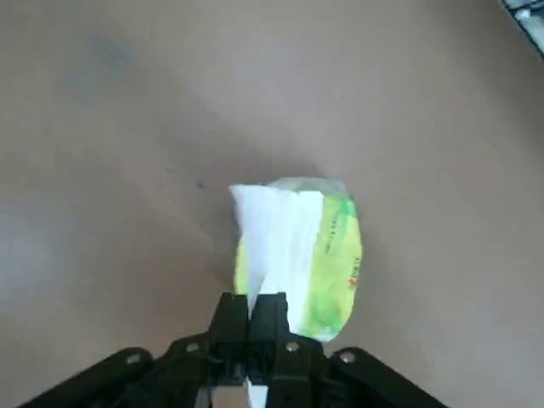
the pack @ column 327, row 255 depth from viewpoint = 29 cm
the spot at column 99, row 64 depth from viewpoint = 32 cm
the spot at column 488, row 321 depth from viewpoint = 34 cm
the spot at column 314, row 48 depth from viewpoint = 31 cm
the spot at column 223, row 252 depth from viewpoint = 34 cm
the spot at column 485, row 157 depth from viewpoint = 31 cm
